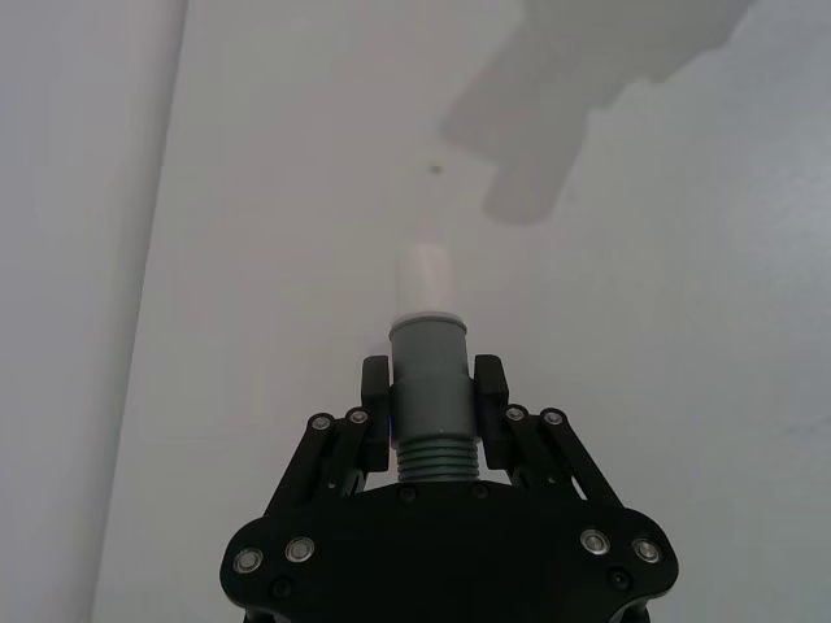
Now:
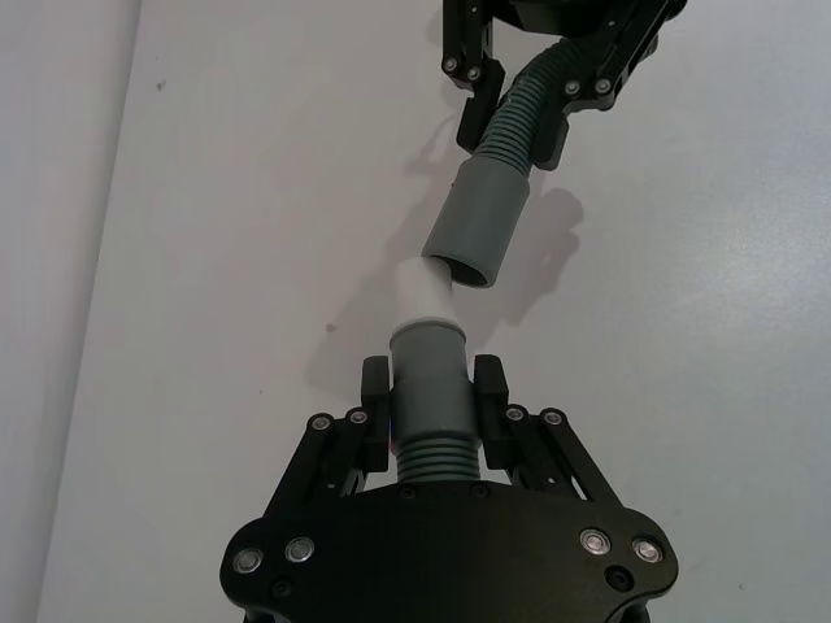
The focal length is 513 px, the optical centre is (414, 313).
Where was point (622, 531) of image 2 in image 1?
on the gripper
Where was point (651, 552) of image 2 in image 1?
on the gripper
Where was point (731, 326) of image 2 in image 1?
out of view
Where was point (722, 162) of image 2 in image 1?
out of view
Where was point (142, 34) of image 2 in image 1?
out of view
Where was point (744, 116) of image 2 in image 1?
out of view
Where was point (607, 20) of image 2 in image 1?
out of view
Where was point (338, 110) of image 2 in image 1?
out of view
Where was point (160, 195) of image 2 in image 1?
out of view
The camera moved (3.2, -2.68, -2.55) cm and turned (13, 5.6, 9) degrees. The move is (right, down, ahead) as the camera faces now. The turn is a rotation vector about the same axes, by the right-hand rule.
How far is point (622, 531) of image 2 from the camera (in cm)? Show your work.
In image 1: it moves with the camera, so can't triangulate
Depth ≈ 9.3 cm
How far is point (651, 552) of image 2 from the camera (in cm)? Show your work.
In image 1: it moves with the camera, so can't triangulate
Depth ≈ 9.0 cm
